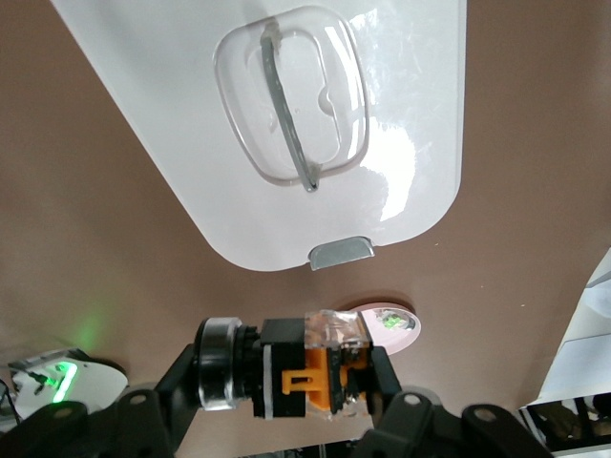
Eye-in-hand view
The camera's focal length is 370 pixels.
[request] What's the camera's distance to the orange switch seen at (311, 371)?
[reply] 12.9cm
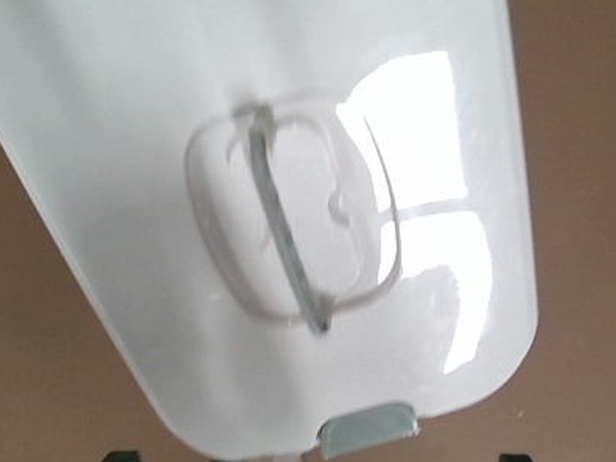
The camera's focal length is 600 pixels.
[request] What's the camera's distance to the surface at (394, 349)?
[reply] 34.9cm
